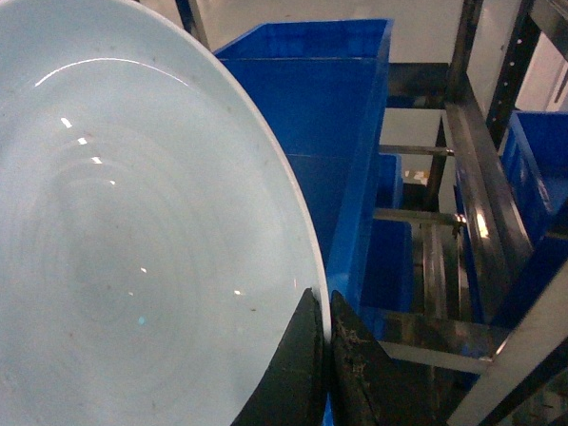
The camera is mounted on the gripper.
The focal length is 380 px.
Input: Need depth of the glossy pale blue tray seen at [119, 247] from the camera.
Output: It's 12.7 cm away.
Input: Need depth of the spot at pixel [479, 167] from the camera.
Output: It's 64.2 cm away.
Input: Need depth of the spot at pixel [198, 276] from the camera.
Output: It's 11.6 cm away.
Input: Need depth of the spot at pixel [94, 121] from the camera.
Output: It's 12.7 cm away.
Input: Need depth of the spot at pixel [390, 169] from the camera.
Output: It's 110.8 cm away.
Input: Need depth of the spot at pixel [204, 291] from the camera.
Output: It's 11.6 cm away.
